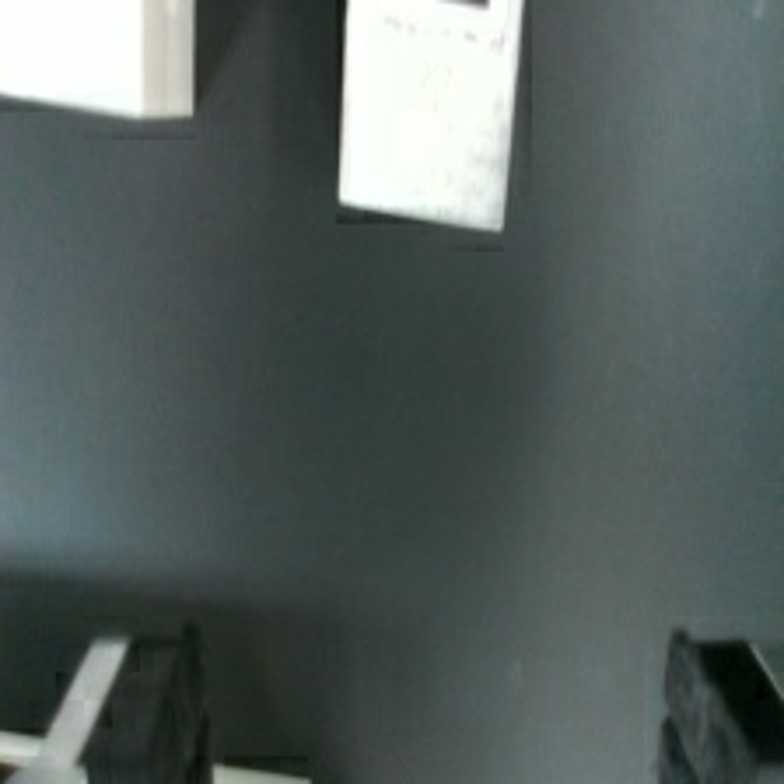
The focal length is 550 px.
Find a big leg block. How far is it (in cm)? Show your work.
Pixel: (432, 113)
Edge pixels: (340, 109), (511, 117)
Size in the image = sqrt((511 - 340)^2 + (117 - 109)^2) = 171 px
Actual size: about 3.0 cm
Depth = focal length * actual size / size in the image = 550 * 3.0 / 171 = 9.6 cm
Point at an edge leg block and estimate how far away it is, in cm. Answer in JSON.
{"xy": [89, 54], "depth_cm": 9.3}
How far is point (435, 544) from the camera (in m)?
0.14
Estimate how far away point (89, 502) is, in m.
0.14
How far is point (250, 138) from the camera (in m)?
0.12
